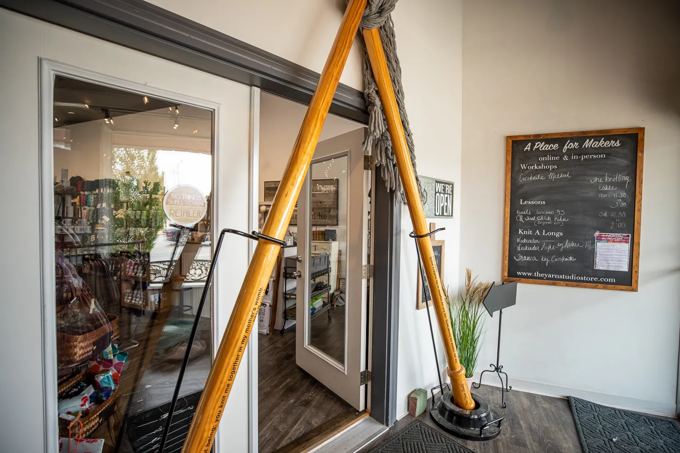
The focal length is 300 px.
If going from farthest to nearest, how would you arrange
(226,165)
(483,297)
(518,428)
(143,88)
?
(483,297) → (518,428) → (226,165) → (143,88)

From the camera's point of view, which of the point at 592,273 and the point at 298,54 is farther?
the point at 592,273

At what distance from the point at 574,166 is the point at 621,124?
391 millimetres

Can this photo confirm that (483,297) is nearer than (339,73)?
No

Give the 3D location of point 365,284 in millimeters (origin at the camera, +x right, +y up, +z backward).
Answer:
(162, -374, -1969)

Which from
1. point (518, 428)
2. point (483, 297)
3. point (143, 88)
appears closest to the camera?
point (143, 88)

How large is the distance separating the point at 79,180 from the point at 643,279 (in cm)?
317

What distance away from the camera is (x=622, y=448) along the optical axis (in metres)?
1.77

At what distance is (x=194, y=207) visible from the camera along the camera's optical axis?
1.13 meters

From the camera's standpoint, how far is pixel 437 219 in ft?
7.39

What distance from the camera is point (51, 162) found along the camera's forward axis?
82 cm

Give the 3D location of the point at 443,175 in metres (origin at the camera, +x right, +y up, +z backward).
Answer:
(0.79, 0.39, -2.33)

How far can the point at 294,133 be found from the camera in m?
3.24

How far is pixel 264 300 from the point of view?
134 inches

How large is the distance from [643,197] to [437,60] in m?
1.73

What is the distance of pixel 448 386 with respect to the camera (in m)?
2.24

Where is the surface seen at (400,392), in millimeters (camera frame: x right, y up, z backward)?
(399, -1093, -2010)

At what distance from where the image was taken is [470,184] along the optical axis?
2.55 metres

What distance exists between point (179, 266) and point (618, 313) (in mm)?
2822

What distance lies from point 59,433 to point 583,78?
3.37 meters

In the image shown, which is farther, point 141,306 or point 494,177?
point 494,177

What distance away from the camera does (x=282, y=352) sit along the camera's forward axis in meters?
2.91

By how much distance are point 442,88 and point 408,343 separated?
188 centimetres
